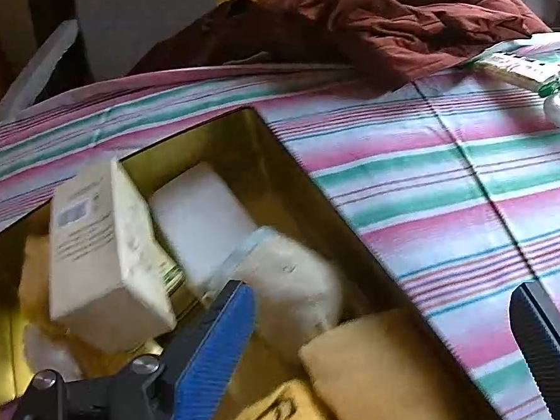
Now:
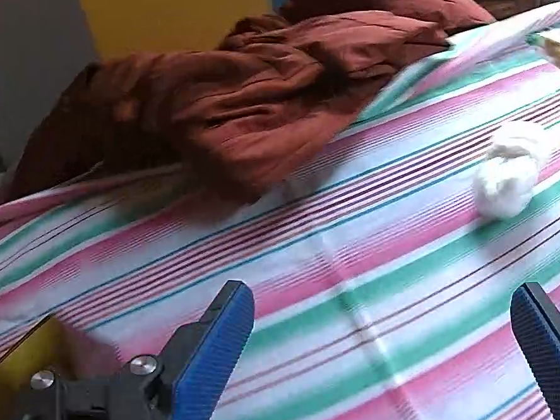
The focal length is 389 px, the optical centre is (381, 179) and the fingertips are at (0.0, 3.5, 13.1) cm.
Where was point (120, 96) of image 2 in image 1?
[298, 6]
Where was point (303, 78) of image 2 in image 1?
[433, 28]
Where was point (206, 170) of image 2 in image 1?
[362, 66]
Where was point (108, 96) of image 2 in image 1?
[287, 5]
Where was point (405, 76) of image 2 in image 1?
[499, 47]
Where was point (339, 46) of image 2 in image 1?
[458, 15]
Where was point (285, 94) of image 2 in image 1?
[421, 34]
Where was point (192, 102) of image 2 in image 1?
[362, 18]
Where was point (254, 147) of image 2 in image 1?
[403, 54]
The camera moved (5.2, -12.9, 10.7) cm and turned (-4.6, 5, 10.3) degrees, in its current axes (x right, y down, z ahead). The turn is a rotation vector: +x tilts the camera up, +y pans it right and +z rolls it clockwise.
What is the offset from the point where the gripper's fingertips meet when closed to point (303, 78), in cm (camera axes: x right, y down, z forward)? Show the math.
Same point in image 1: (433, 28)
Lens distortion: too large to triangulate
Estimated depth ≈ 29.6 cm
Right of the camera ≈ -6.1 cm
Down from the camera ≈ -7.9 cm
Offset = (right, down, depth) - fingertips = (-6.1, -7.9, 29.6) - (0.0, 3.5, 13.1) = (-6.1, -11.4, 16.5) cm
Between the fingers? no
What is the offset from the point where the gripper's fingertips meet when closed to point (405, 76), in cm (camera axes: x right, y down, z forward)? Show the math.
Same point in image 1: (499, 47)
Lens distortion: too large to triangulate
Estimated depth ≈ 33.2 cm
Right of the camera ≈ 2.1 cm
Down from the camera ≈ -9.0 cm
Offset = (right, down, depth) - fingertips = (2.1, -9.0, 33.2) - (0.0, 3.5, 13.1) = (2.1, -12.5, 20.1) cm
Between the fingers? no
